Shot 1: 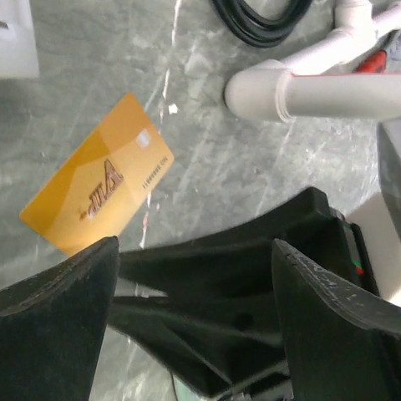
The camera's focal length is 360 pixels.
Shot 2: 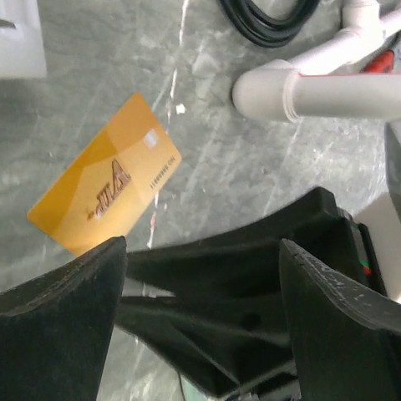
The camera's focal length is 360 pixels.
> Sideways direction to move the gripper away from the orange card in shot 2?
Right
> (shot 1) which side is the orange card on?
Left
